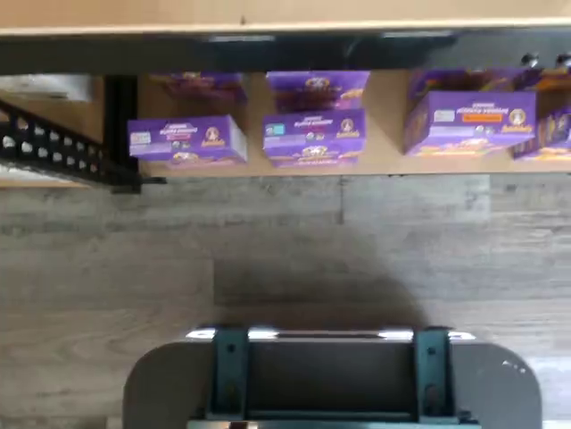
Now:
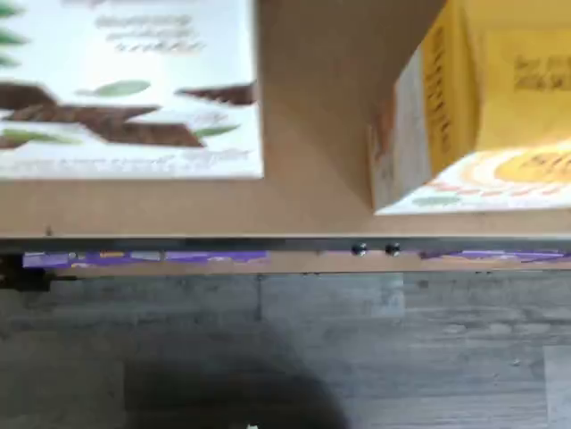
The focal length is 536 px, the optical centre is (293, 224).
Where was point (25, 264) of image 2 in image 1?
[131, 152]
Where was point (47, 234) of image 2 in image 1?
[240, 24]
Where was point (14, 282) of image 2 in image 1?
[114, 176]
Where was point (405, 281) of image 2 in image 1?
[492, 185]
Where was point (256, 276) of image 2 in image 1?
[339, 180]
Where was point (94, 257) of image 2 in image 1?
[197, 146]
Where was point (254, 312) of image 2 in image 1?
[337, 216]
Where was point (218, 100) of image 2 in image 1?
out of view
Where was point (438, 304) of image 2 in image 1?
[525, 208]
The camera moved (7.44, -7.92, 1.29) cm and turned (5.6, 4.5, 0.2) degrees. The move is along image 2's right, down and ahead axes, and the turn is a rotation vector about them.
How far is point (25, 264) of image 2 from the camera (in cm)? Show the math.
Same point in image 1: (131, 152)
Lens distortion: small
With the camera's turn undone = (131, 152) rotated by (-5.6, -4.5, -0.2) degrees = (85, 204)
Shift in x = 85 − 25 = 60 px
Pixels from centre = 85 − 293 = -208 px
Depth = (focal length × move right − pixels from centre × move ahead) / shift = (536 × 7.44 − (-208) × 1.29) / 60 = (3987.84 − (-268.32)) / 60 = 4256.16 / 60 = 70.9 cm
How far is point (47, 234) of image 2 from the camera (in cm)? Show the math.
Same point in image 1: (240, 24)
Lens distortion: small
With the camera's turn undone = (240, 24) rotated by (-5.6, -4.5, -0.2) degrees = (199, 80)
Shift in y = 80 − 234 = -154 px
Pixels from centre = 80 − 224 = -144 px
Depth = (focal length × move down − pixels from centre × move ahead) / shift = (536 × (-7.92) − (-144) × 1.29) / (-154) = (-4245.12 − (-185.76)) / (-154) = -4059.36 / (-154) = 26.4 cm
